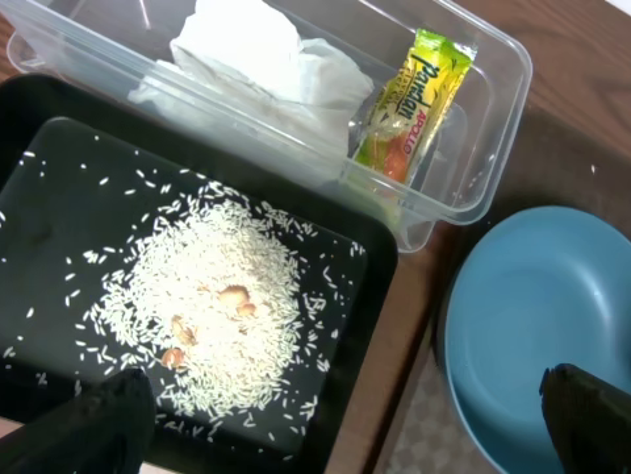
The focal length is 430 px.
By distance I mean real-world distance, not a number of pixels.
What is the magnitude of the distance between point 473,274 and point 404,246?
0.058 meters

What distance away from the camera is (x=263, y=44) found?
1.054 feet

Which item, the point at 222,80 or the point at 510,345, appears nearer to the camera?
the point at 222,80

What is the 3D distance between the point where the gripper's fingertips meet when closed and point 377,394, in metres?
0.237

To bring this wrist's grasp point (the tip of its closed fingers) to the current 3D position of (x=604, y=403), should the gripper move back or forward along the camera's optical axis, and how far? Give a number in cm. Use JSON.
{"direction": "back", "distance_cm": 2.3}

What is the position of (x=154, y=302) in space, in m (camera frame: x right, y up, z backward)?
(-0.108, -0.044, -0.295)

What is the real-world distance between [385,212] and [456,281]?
0.074 m

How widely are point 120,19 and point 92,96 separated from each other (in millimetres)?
83

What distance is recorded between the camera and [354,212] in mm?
308

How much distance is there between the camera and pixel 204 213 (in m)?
0.312

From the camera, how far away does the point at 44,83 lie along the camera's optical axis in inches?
10.96

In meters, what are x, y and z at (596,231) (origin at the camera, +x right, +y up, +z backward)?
(0.230, 0.005, -0.333)

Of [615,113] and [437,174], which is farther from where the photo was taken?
[615,113]

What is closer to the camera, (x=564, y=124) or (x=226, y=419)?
(x=226, y=419)

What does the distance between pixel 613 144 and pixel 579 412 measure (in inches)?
16.15

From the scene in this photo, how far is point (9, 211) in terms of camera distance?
0.957ft

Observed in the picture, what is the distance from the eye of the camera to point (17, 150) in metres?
0.297

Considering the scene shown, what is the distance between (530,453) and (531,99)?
30.4 centimetres

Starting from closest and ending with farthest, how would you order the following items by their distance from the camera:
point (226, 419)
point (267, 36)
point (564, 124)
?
point (226, 419) < point (267, 36) < point (564, 124)

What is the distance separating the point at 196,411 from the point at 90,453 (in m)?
0.230

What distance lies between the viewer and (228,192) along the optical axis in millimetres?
318

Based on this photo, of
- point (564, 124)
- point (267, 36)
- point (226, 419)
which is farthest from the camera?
point (564, 124)

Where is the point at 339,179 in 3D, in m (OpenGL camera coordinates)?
(0.015, 0.035, -0.264)

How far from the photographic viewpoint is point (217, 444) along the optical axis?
0.945ft

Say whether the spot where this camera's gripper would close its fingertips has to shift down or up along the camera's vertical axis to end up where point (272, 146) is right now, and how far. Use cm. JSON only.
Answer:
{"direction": "up", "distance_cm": 9.0}

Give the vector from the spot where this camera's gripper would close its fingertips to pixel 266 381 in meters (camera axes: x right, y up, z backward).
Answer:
(-0.039, -0.066, -0.205)

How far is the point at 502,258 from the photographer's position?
33.6 cm
